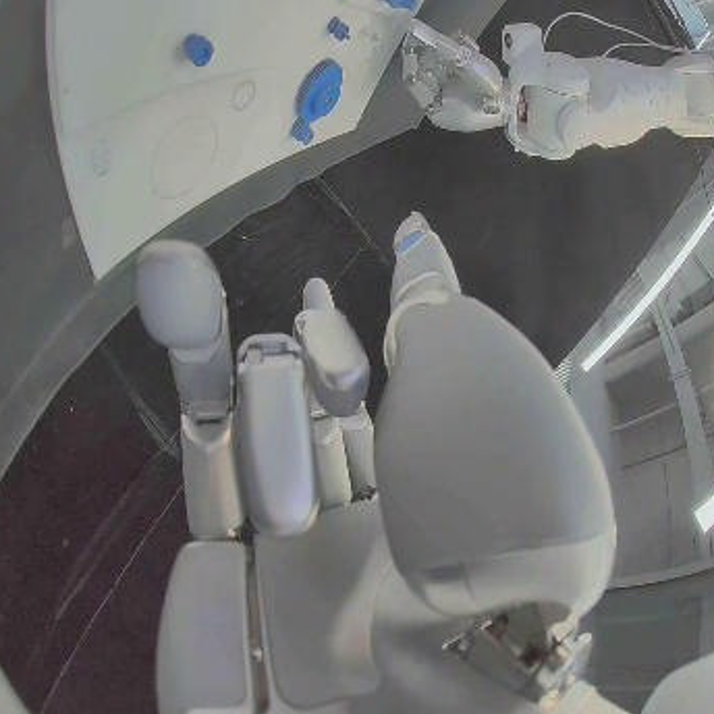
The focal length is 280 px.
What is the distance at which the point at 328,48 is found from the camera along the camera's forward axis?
0.699 ft

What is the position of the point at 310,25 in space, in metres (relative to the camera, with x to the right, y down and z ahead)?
(-0.050, -0.224, 0.173)

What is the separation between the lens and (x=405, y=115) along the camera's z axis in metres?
0.579

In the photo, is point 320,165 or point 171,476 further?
point 171,476

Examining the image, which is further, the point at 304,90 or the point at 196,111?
the point at 304,90

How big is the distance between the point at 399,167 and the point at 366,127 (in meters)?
0.427

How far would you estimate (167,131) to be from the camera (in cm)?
15.0

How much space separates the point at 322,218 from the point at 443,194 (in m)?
0.440

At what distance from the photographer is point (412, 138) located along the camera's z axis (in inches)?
30.39

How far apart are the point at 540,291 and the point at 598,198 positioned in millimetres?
341

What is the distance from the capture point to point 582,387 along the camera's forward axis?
1.835m

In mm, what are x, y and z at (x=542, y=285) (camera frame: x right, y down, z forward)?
(656, -199, 836)

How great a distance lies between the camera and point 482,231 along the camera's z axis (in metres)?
0.832

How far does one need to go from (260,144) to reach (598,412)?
2.864 m

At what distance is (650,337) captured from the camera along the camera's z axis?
1676 millimetres

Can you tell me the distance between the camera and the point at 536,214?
0.730m

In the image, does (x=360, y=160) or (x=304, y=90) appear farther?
(x=360, y=160)

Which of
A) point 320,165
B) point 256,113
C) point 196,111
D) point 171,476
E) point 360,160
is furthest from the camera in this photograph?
point 360,160

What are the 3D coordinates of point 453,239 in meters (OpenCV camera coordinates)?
(0.328, -0.324, 0.888)

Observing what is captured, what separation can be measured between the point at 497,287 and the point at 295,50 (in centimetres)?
91.9

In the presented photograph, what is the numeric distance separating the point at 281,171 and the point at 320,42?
15.9 cm

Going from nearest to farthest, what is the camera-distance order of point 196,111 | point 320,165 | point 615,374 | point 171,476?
point 196,111, point 320,165, point 171,476, point 615,374

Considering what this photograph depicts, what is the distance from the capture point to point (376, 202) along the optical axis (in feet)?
3.046
